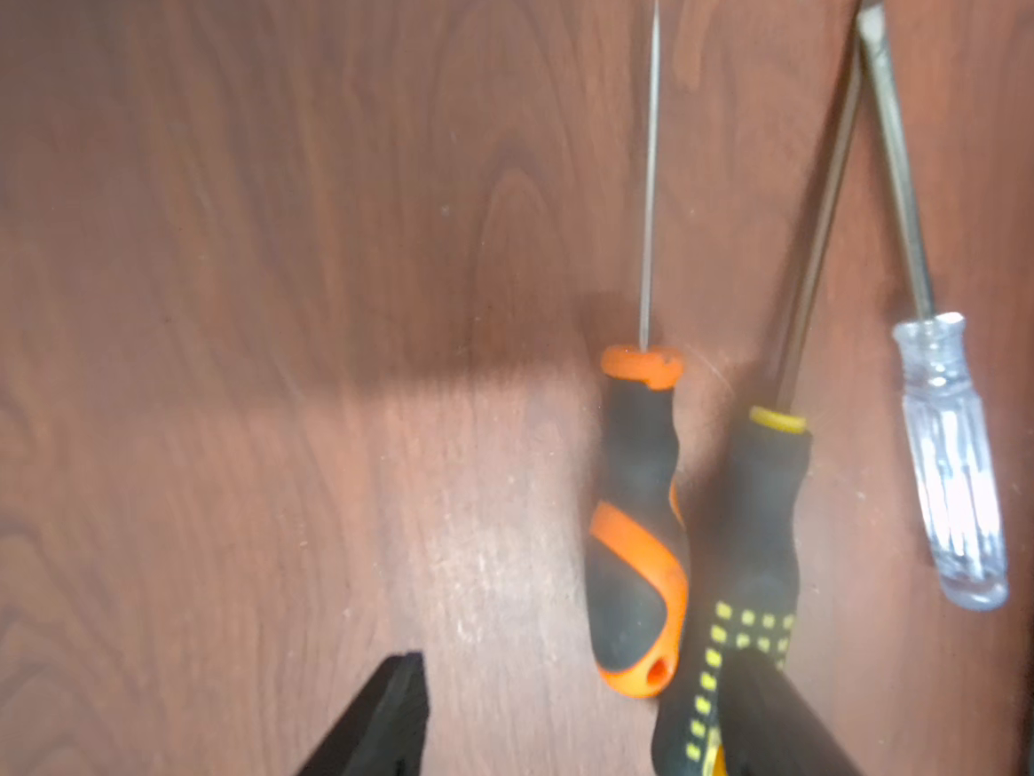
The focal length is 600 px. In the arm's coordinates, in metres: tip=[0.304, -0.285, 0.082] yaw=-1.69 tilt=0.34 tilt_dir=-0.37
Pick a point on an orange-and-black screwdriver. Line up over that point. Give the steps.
Orange-and-black screwdriver: pixel (640, 520)
Spot straight below the gripper: (561, 479)
Gap right in the picture ~ 0.017 m
Gap up in the picture ~ -0.003 m
Picture right, in the arm's axes = (cos(yaw), sin(yaw)) = (cos(-1.69), sin(-1.69)) = (-0.119, -0.993)
Picture up, in the arm's axes = (-sin(yaw), cos(yaw)) = (0.993, -0.119)
Move = gap right * picture right + gap up * picture up = 0.017 * (-0.119, -0.993) + (-0.003) * (0.993, -0.119) = (-0.005, -0.017) m
New position = tip + move = (0.304, -0.285) + (-0.005, -0.017) = (0.299, -0.302) m
Distance to move = sqrt((-0.005)**2 + (-0.017)**2) = 0.018 m
Lined up before moving (within 0.02 m)? 0.018 < 0.02, so yes
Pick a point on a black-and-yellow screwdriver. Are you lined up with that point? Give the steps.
Black-and-yellow screwdriver: pixel (745, 567)
Spot straight below the gripper: (561, 479)
Gap right in the picture ~ 0.044 m
Gap up in the picture ~ -0.015 m
Picture right, in the arm's axes = (cos(yaw), sin(yaw)) = (cos(-1.69), sin(-1.69)) = (-0.119, -0.993)
Picture up, in the arm's axes = (-sin(yaw), cos(yaw)) = (0.993, -0.119)
Move = gap right * picture right + gap up * picture up = 0.044 * (-0.119, -0.993) + (-0.015) * (0.993, -0.119) = (-0.020, -0.042) m
New position = tip + move = (0.304, -0.285) + (-0.020, -0.042) = (0.284, -0.327) m
Distance to move = sqrt((-0.020)**2 + (-0.042)**2) = 0.047 m
Lined up (within 0.02 m)? 0.047 >= 0.02, so no
